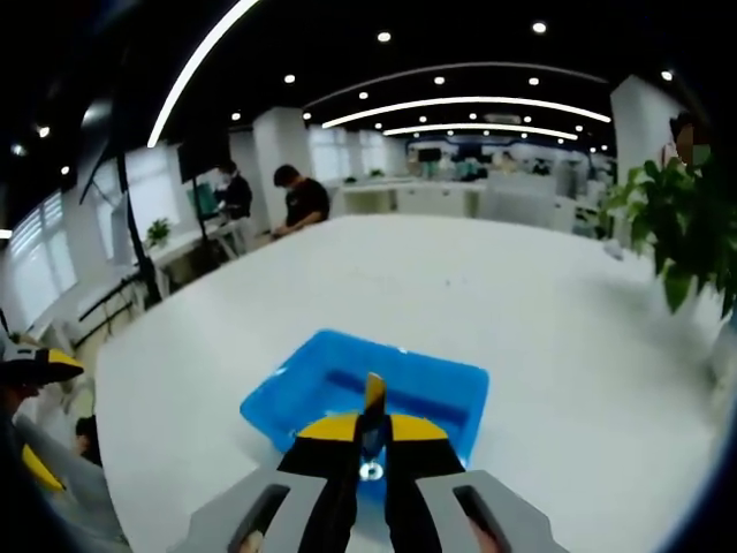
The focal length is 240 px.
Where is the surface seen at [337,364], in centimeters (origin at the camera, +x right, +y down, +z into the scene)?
(-3.6, 7.7, 25.1)

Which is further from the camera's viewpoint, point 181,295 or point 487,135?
point 487,135

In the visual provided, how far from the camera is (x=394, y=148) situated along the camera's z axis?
4877 millimetres

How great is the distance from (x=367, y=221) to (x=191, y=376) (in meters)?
0.830

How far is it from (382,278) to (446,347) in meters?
0.223

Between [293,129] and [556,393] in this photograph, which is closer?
[556,393]

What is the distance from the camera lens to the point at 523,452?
145 mm

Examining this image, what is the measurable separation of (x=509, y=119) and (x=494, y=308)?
507.8 centimetres

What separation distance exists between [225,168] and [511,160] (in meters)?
4.884

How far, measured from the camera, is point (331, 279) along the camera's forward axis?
0.495 m

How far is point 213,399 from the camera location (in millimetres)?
230

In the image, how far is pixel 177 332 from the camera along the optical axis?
0.371 meters

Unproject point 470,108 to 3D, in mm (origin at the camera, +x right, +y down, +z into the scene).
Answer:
(1957, -3648, 3543)

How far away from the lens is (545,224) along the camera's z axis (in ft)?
3.352

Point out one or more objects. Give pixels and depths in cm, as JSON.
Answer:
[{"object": "blue container", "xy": [432, 398], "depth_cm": 20.5}, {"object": "tweezers", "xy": [374, 393], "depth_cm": 8.6}]

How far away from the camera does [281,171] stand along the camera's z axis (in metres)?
1.727

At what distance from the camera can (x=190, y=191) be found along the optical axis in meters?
1.387

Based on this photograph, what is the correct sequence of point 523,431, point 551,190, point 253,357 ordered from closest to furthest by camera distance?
1. point 523,431
2. point 253,357
3. point 551,190
